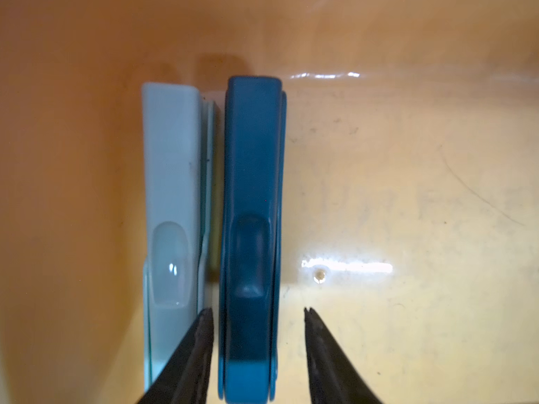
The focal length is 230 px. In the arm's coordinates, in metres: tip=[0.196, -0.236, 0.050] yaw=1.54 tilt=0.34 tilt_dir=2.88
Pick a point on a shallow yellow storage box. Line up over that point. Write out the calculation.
Shallow yellow storage box: pixel (428, 167)
Spot straight below the gripper: (255, 321)
Error right in the picture ≈ 0.093 m
Error up in the picture ≈ 0.057 m
Picture right, in the arm's axes = (cos(yaw), sin(yaw)) = (cos(1.54), sin(1.54)) = (0.031, 1.000)
Picture up, in the arm's axes = (-sin(yaw), cos(yaw)) = (-1.000, 0.031)
Move = error right * picture right + error up * picture up = 0.093 * (0.031, 1.000) + 0.057 * (-1.000, 0.031) = (-0.054, 0.095) m
Goal = tip + move = (0.196, -0.236) + (-0.054, 0.095) = (0.142, -0.141) m
Length of the move = sqrt((-0.054)^2 + 0.095^2) = 0.109 m
Lined up before moving (within 0.02 m)? 0.109 >= 0.02, so no
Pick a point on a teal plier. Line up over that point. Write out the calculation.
Teal plier: pixel (252, 202)
Spot straight below the gripper: (255, 321)
Error right in the picture ≈ -0.001 m
Error up in the picture ≈ 0.047 m
Picture right, in the arm's axes = (cos(yaw), sin(yaw)) = (cos(1.54), sin(1.54)) = (0.031, 1.000)
Picture up, in the arm's axes = (-sin(yaw), cos(yaw)) = (-1.000, 0.031)
Move = error right * picture right + error up * picture up = -0.001 * (0.031, 1.000) + 0.047 * (-1.000, 0.031) = (-0.047, 0.000) m
Goal = tip + move = (0.196, -0.236) + (-0.047, 0.000) = (0.149, -0.236) m
Length of the move = sqrt((-0.047)^2 + 0.000^2) = 0.047 m
Lined up before moving (within 0.02 m)? 0.047 >= 0.02, so no
